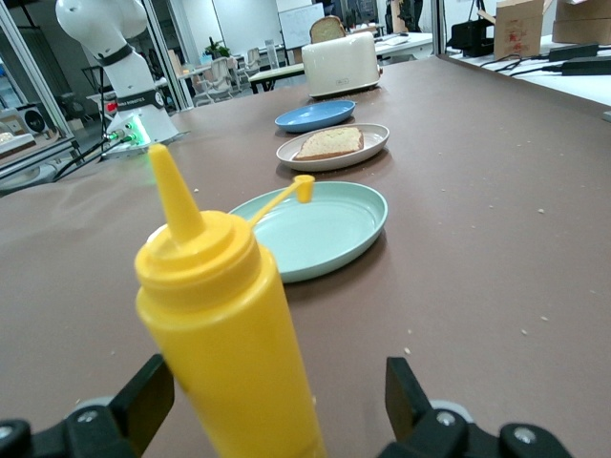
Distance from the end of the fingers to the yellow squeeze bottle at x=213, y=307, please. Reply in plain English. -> Straight-line range from the fingertips to the yellow squeeze bottle at x=213, y=307: 7.3 cm.
